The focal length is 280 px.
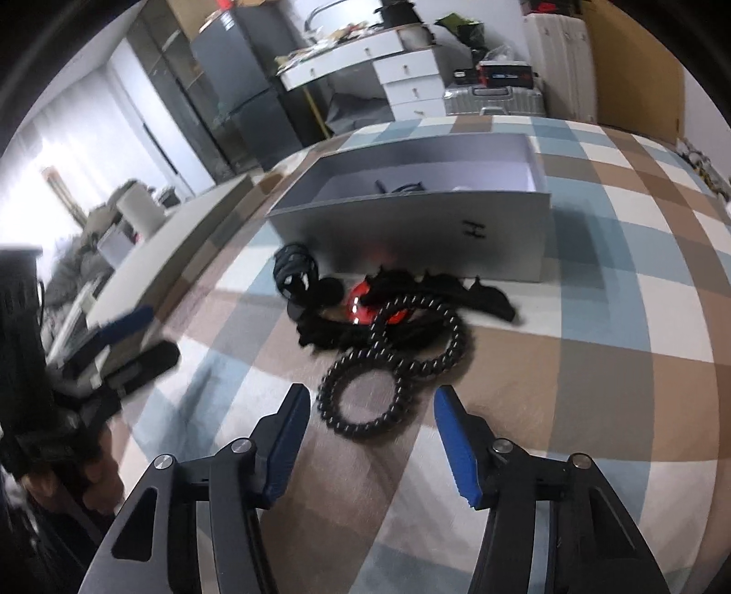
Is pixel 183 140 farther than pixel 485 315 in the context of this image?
Yes

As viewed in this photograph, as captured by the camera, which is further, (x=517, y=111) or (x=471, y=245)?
(x=517, y=111)

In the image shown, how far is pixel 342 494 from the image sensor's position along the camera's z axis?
0.12m

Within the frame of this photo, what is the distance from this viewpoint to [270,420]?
8.6 cm

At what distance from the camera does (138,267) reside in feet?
1.14

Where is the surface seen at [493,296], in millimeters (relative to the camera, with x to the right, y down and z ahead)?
(66, -11, 146)

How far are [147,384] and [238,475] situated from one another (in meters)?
0.09

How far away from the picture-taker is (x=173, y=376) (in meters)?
0.21

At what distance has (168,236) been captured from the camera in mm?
357

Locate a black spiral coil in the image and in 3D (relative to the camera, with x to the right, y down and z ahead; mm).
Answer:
(393,361), at (10, 23, 141)

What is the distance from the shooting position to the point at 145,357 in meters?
0.10

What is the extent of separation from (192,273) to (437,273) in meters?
0.31

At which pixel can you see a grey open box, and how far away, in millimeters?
(411, 229), 150 millimeters

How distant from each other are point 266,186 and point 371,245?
329 mm

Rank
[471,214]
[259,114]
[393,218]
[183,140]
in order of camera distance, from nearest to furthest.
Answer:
[471,214] → [393,218] → [259,114] → [183,140]

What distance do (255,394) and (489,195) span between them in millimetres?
182

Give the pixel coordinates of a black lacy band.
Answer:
(489,297)

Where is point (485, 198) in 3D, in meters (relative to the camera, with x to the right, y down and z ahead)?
(0.054, -0.056, 0.119)

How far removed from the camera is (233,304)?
9.52 inches

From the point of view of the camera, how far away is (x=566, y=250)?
0.16 meters
